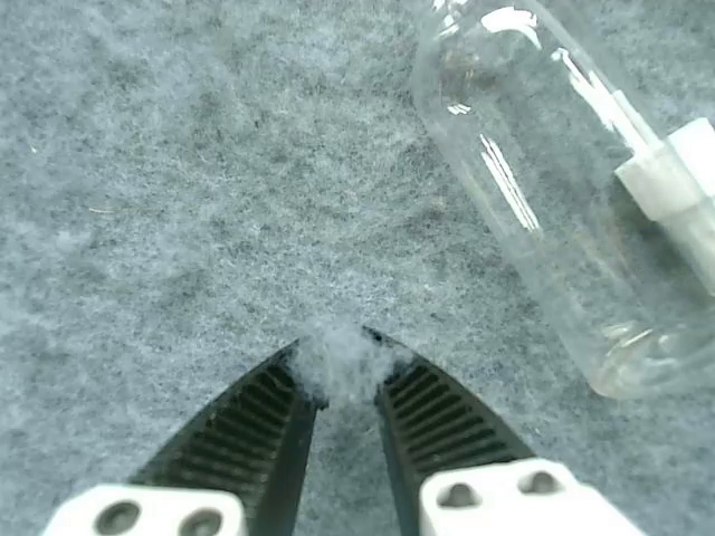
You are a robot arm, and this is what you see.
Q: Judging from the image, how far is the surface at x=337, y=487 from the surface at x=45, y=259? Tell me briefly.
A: Around 4.0 inches, point to point.
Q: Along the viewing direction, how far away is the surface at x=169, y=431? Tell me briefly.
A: It's roughly 5.4 inches from the lens.
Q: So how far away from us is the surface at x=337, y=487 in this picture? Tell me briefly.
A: The camera is 5.3 inches from the surface at x=337, y=487.
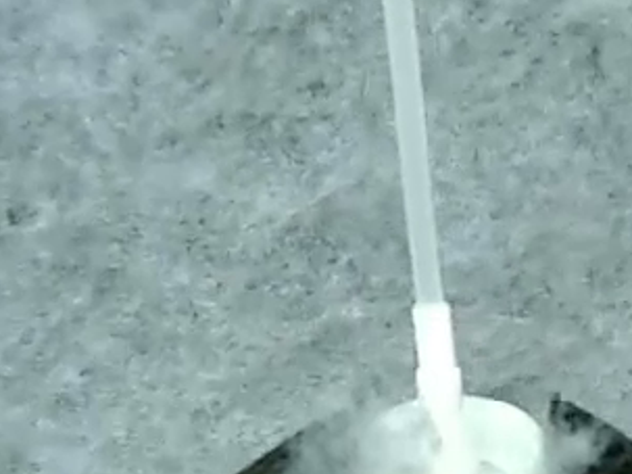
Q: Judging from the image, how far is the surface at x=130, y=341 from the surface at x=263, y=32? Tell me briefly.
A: Around 2.3 inches, point to point.
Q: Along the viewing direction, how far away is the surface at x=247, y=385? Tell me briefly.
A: It's roughly 6.4 inches from the lens.
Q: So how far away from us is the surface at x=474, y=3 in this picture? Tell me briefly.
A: The camera is 5.2 inches from the surface at x=474, y=3.
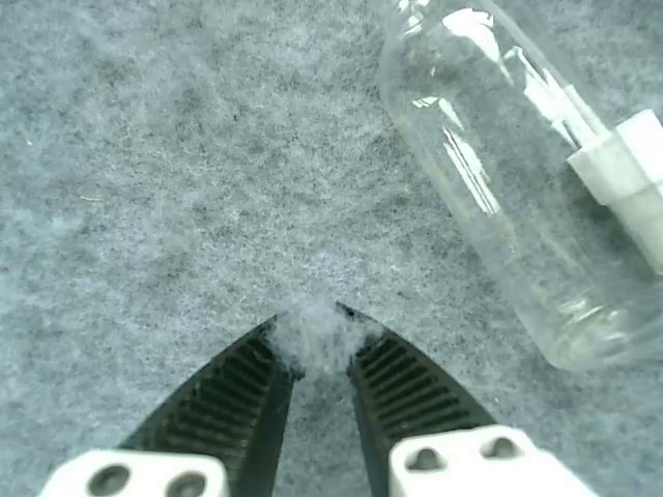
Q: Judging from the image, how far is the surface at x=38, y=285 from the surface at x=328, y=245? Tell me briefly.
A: Around 3.4 inches, point to point.
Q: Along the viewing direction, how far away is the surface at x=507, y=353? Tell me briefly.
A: It's roughly 5.3 inches from the lens.
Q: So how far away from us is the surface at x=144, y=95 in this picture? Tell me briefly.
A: The camera is 5.7 inches from the surface at x=144, y=95.
